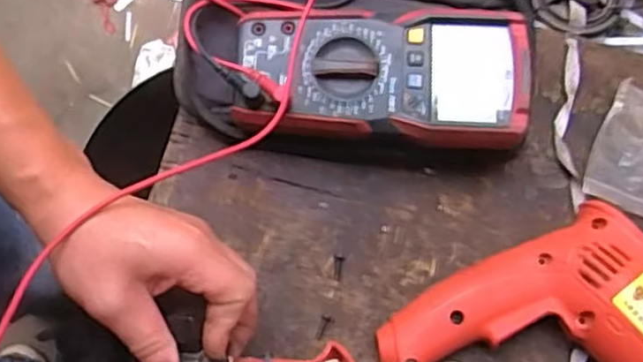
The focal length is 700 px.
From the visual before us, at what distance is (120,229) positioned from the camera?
1.192 feet

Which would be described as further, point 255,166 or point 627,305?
point 255,166

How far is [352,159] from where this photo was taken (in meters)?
0.473

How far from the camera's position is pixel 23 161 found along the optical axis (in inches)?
14.03

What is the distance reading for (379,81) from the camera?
0.439 m

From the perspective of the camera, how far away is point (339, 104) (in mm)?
438

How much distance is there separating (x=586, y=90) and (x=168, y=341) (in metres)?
0.325

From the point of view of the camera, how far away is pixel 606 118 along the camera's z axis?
1.598 feet

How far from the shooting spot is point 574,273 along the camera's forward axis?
443mm

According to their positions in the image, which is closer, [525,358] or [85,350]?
[85,350]

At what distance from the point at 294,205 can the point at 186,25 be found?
13.8 cm

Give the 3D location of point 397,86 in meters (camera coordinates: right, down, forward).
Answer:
(0.047, -0.059, 0.441)

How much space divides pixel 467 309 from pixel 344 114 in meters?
0.142

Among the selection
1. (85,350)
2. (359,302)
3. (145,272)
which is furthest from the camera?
(359,302)

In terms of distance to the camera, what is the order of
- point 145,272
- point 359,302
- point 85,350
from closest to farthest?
point 145,272
point 85,350
point 359,302

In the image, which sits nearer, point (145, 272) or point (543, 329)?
point (145, 272)

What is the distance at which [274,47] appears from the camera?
44.2 centimetres

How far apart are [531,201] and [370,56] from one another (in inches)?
5.82

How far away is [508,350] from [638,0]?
26.5 centimetres

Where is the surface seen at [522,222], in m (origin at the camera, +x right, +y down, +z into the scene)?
(0.132, 0.027, 0.479)

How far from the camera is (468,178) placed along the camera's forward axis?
0.481m

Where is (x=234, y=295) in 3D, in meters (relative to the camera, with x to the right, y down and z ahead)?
(-0.047, 0.061, 0.377)

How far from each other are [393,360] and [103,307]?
0.183 meters
